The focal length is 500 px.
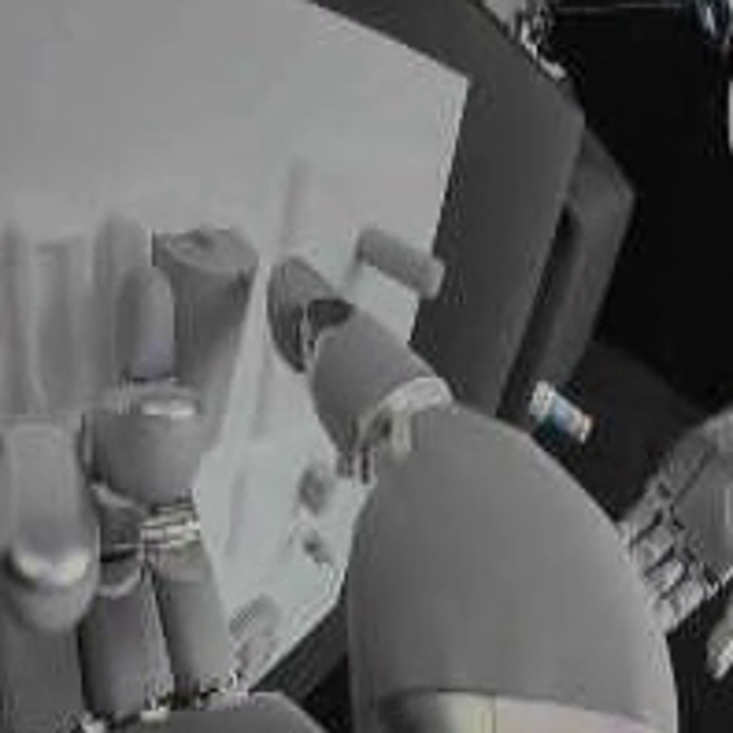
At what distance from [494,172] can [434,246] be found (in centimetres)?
10.4

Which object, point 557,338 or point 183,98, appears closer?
point 183,98

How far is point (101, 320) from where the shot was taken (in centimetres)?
14.0

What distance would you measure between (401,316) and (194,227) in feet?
0.624

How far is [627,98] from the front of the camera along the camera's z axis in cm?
259.2

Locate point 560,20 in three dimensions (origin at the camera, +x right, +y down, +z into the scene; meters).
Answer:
(1.215, -1.620, 2.663)

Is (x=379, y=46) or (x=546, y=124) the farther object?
(x=546, y=124)

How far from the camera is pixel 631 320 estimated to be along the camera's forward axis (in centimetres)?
300.0

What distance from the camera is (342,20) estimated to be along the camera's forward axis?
0.190 metres

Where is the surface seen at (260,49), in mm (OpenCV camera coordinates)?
(-33, -90, 161)

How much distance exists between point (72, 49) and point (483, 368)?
1.776ft

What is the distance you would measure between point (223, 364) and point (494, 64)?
0.288 meters

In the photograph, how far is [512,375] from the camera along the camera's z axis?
113.8 centimetres

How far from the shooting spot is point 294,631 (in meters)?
0.397

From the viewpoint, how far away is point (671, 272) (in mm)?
2785

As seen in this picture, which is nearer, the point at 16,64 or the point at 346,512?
the point at 16,64

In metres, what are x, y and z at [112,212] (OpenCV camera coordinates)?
(-0.075, -0.039, 0.134)

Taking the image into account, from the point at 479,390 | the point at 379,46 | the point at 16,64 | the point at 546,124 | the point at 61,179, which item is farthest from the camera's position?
the point at 479,390

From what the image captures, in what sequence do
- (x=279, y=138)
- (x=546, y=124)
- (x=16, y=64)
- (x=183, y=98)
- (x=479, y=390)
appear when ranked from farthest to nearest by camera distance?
1. (x=479, y=390)
2. (x=546, y=124)
3. (x=279, y=138)
4. (x=183, y=98)
5. (x=16, y=64)

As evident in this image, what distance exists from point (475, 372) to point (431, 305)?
0.212m

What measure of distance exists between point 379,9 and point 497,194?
0.242m

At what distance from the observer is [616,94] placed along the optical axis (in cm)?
263.1

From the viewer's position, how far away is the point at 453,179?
339 mm
